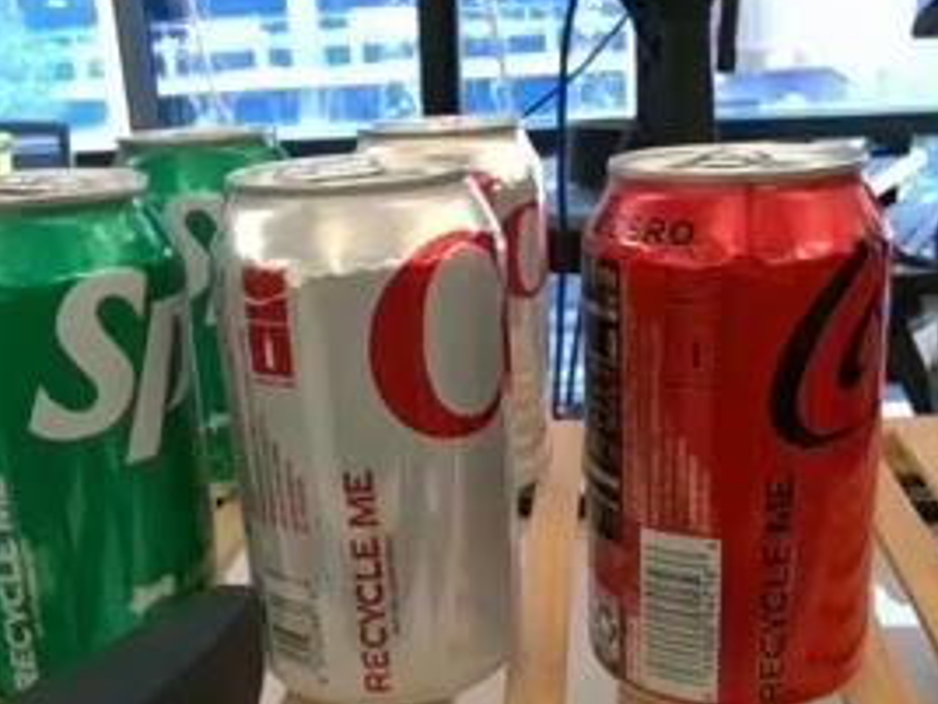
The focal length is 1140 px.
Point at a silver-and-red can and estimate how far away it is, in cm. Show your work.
Pixel: (355, 250)
Opposite edges: (240, 436), (506, 426)
Span in the image = sqrt((506 - 240)^2 + (436 - 426)^2) = 266 px
Physical span: about 5.8 cm
Distance = focal length * physical span / span in the image = 1140 * 5.8 / 266 = 24.9 cm
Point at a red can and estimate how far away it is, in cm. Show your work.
Pixel: (736, 250)
Opposite edges: (589, 427), (876, 427)
Span in the image = 876 - 589 = 287 px
Physical span: about 6.0 cm
Distance = focal length * physical span / span in the image = 1140 * 6.0 / 287 = 23.8 cm
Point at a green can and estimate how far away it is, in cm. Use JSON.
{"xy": [36, 281], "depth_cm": 23.2}
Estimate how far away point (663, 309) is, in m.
0.224
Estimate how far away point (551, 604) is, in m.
0.314
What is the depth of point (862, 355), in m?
0.231
